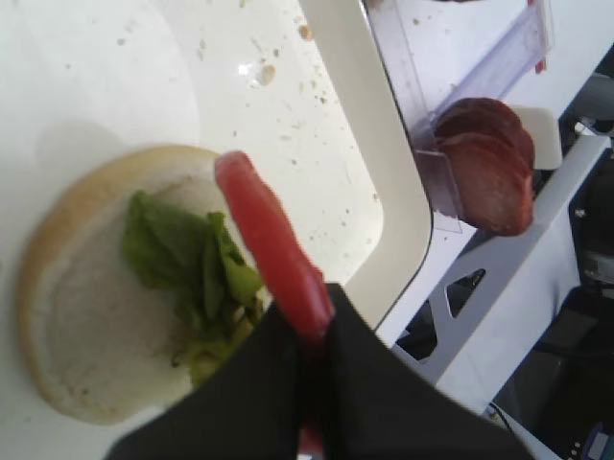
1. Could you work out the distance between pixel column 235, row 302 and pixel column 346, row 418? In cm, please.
10
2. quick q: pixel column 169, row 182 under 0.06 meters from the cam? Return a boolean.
false
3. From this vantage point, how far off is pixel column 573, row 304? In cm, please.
42
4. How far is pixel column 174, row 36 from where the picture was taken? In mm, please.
155
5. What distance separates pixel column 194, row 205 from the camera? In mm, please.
155
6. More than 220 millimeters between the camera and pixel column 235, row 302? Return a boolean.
false
